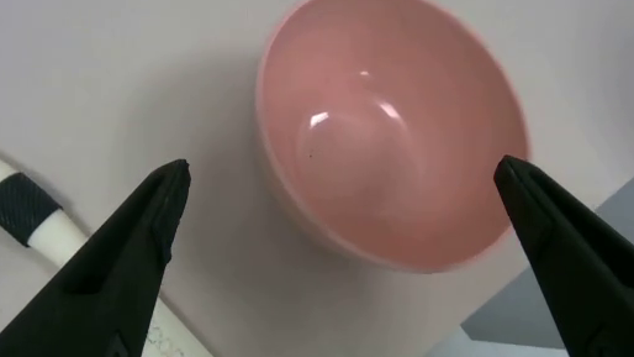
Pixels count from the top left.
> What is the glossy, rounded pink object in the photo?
The glossy, rounded pink object is a bowl.
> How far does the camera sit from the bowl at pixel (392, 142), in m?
The camera is 0.247 m from the bowl at pixel (392, 142).
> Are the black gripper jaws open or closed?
Open.
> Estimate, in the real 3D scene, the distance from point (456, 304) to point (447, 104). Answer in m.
I'd say 0.114 m.
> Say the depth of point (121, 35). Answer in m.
Its depth is about 0.217 m.
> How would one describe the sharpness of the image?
Soft and slightly blurred.
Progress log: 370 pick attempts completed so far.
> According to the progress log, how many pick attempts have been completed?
370 pick attempts.
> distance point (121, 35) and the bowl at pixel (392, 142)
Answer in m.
Approximately 0.163 m.
